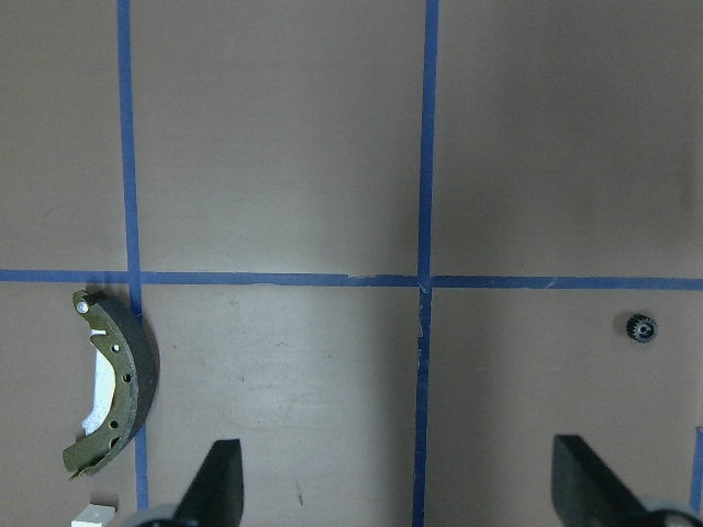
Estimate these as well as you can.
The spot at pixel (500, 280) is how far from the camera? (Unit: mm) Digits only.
417
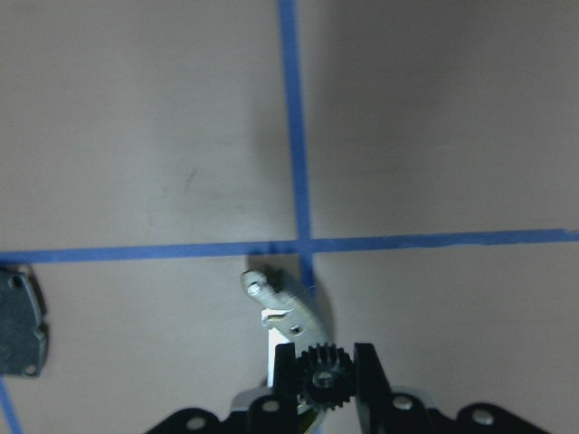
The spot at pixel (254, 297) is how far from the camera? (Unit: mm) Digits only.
278
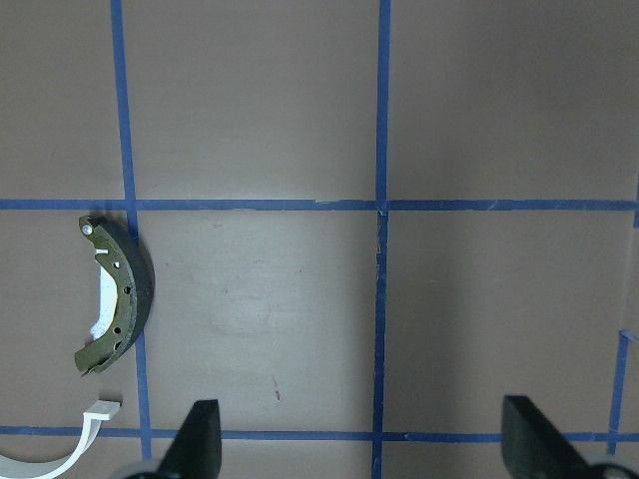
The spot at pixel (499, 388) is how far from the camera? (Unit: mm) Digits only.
466
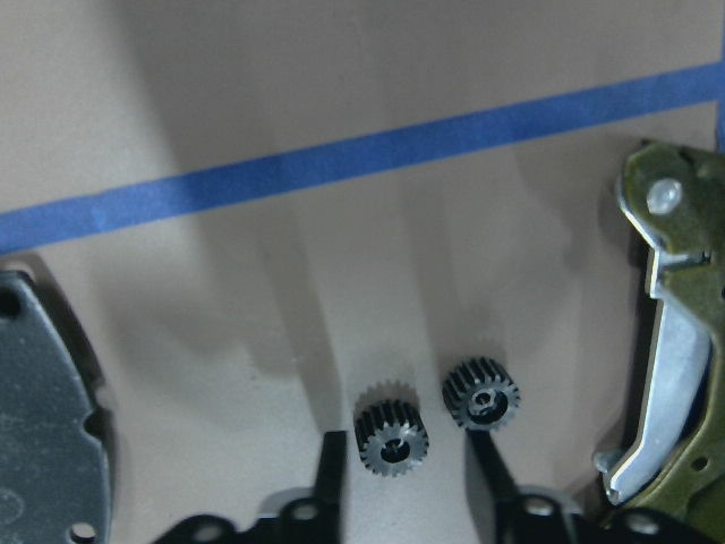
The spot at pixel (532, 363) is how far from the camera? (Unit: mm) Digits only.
167
